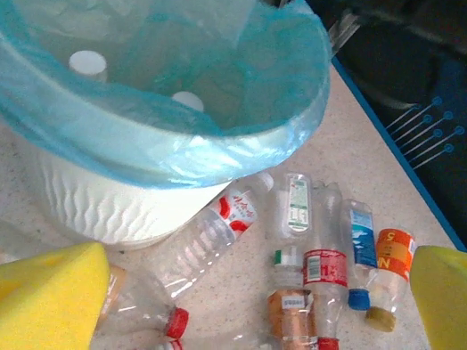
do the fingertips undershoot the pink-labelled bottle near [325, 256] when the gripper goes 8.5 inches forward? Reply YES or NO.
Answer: YES
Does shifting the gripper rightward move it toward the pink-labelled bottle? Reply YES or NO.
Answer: YES
